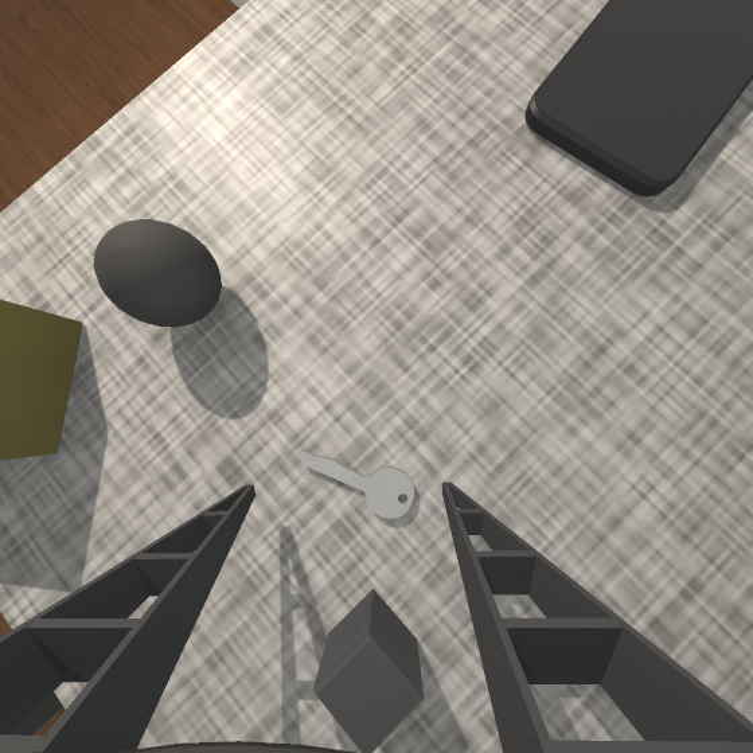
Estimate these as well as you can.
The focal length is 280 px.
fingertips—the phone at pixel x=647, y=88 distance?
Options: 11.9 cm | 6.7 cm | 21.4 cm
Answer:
21.4 cm
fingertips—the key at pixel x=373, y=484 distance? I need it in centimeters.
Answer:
1.3 cm
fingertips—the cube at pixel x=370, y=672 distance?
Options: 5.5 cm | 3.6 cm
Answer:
5.5 cm
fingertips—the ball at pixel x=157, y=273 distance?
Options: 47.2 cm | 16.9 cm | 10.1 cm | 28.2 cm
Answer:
10.1 cm
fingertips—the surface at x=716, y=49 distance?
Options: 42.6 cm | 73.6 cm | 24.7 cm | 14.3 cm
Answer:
24.7 cm
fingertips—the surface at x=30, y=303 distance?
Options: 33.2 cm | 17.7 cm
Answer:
17.7 cm
